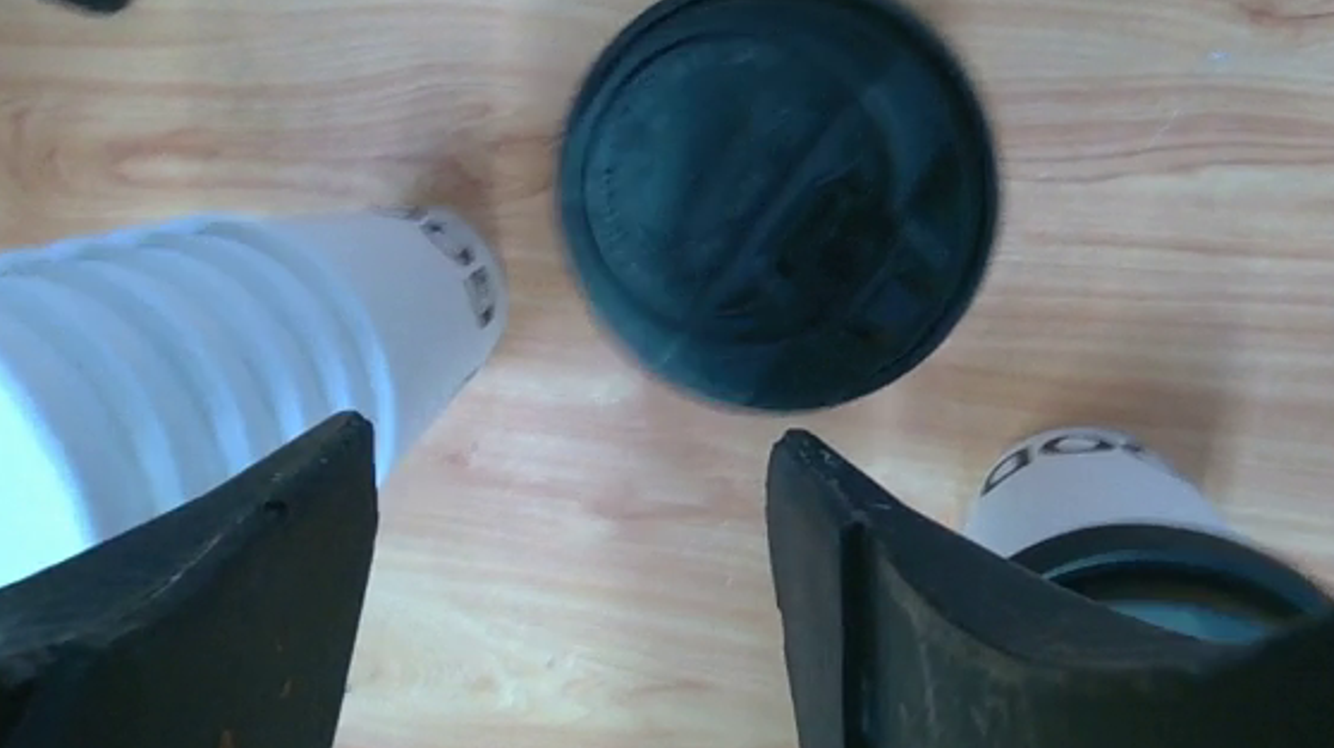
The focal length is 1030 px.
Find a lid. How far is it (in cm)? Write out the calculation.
Pixel: (778, 182)
Endpoints: (558, 188), (995, 188)
Apparent size = 995 - 558 = 437 px
Actual size ~ 8.5 cm
Distance = focal length * actual size / apparent size = 1030 * 8.5 / 437 = 20.0 cm
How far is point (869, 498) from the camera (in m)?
0.110
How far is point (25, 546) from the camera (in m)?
0.166
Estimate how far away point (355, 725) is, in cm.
41.1
